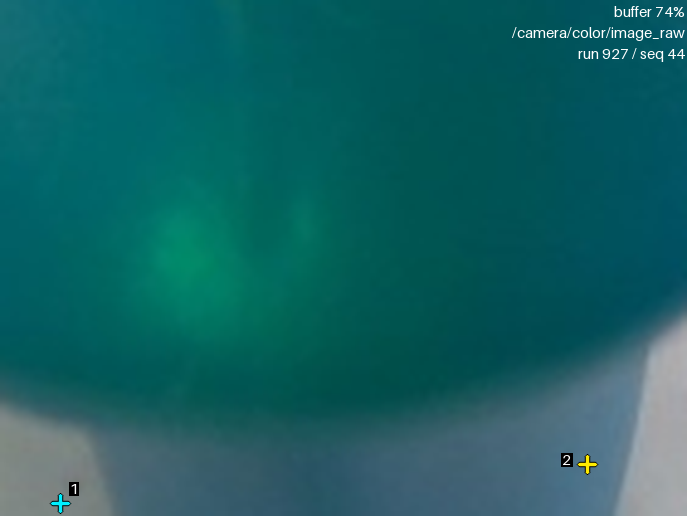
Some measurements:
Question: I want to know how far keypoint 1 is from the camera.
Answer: Its depth is about 6.9 inches.

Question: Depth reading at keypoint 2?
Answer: Looks like 6.9 inches.

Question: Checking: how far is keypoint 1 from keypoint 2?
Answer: About 3.3 inches, straight-line.

